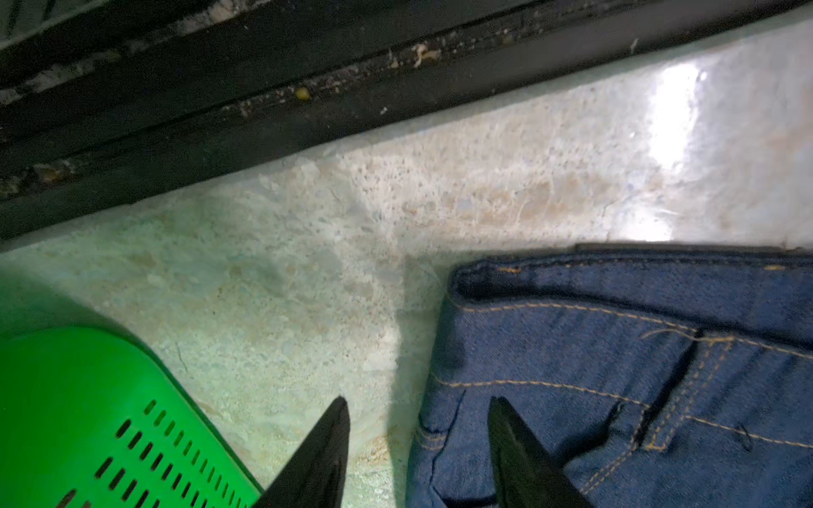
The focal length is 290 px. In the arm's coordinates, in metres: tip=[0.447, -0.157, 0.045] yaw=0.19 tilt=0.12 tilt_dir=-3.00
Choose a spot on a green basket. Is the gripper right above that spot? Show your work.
Green basket: pixel (108, 440)
Where the gripper would land: (422, 332)
Error right in the picture: about -0.119 m
Error up in the picture: about -0.024 m
Picture right, in the arm's axes = (cos(yaw), sin(yaw)) = (cos(0.19), sin(0.19)) = (0.982, 0.189)
Picture up, in the arm's axes = (-sin(yaw), cos(yaw)) = (-0.189, 0.982)
Move = error right * picture right + error up * picture up = -0.119 * (0.982, 0.189) + (-0.024) * (-0.189, 0.982) = (-0.112, -0.046) m
New position = tip + move = (0.447, -0.157) + (-0.112, -0.046) = (0.335, -0.203) m
Length of the move = sqrt((-0.112)^2 + (-0.046)^2) = 0.121 m
Lined up (within 0.02 m)? 0.121 >= 0.02, so no
